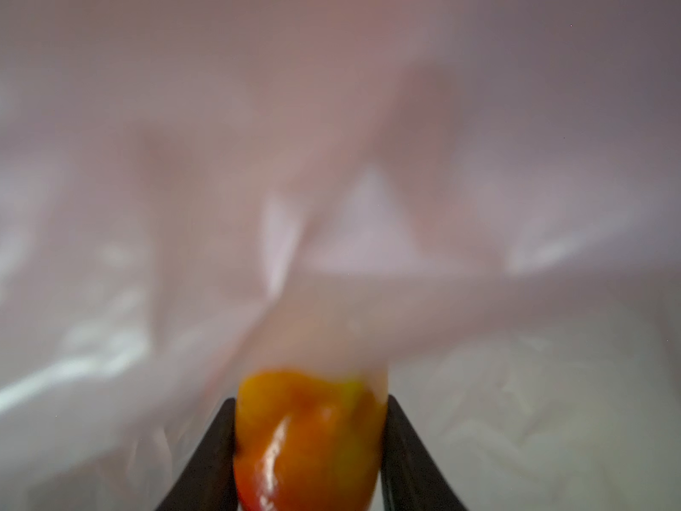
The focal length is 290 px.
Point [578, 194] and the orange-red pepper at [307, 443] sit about 184 mm from each other.
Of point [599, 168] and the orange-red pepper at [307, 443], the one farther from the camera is point [599, 168].
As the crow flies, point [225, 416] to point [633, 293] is 198 mm.
